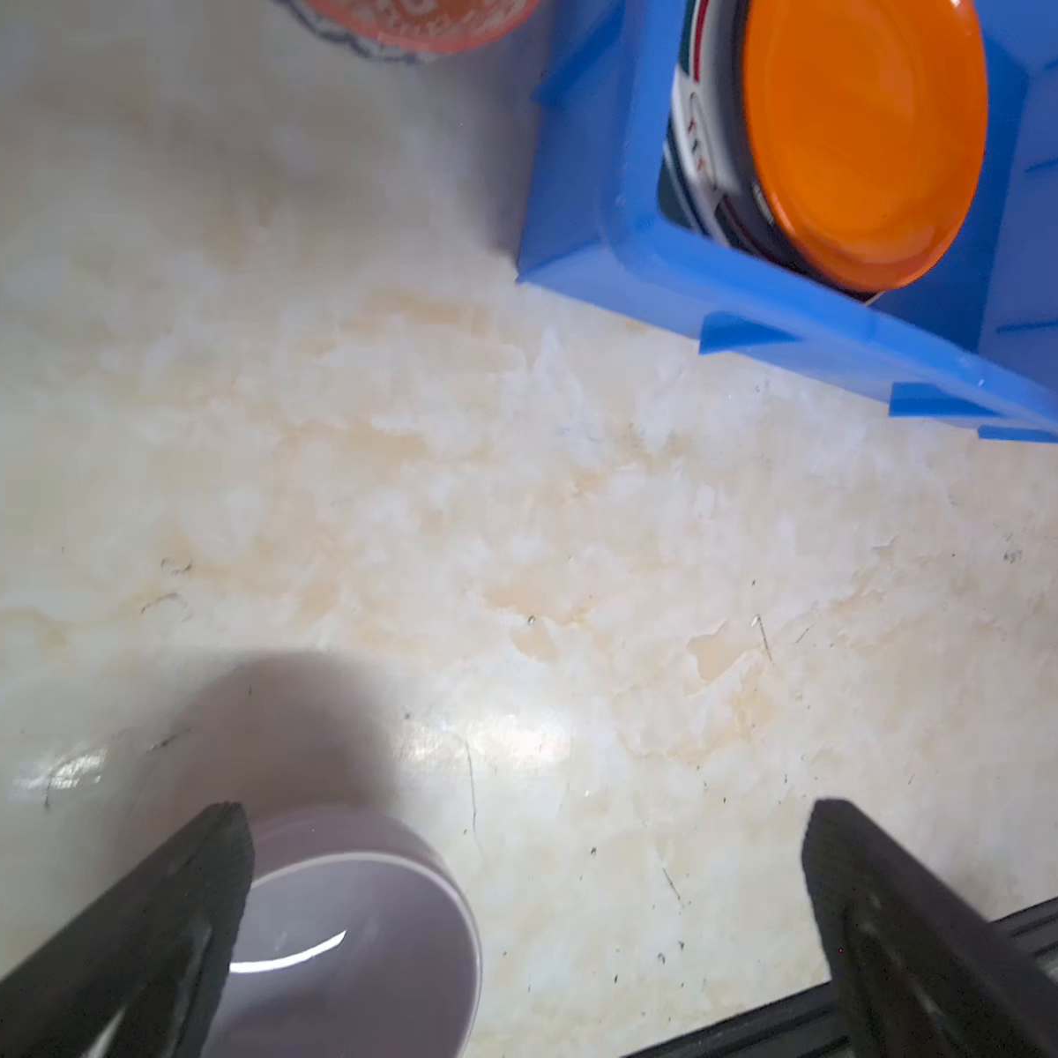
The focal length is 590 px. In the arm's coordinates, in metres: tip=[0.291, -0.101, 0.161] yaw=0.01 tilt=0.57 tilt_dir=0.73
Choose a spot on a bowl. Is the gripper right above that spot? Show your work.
Bowl: pixel (357, 967)
Going straight down, the gripper lands at: (340, 611)
Error right in the picture ≈ 0.001 m
Error up in the picture ≈ -0.135 m
Picture right, in the arm's axes = (cos(yaw), sin(yaw)) = (cos(0.01), sin(0.01)) = (1.000, 0.010)
Picture up, in the arm's axes = (-sin(yaw), cos(yaw)) = (-0.010, 1.000)
Move = error right · picture right + error up · picture up = 0.001 · (1.000, 0.010) + (-0.135) · (-0.010, 1.000) = (0.002, -0.135) m
Goal = tip + move = (0.291, -0.101) + (0.002, -0.135) = (0.293, -0.236) m
Distance to move = √(0.002² + (-0.135)²) = 0.135 m
Lined up (within 0.02 m)? 0.135 ≥ 0.02, so no
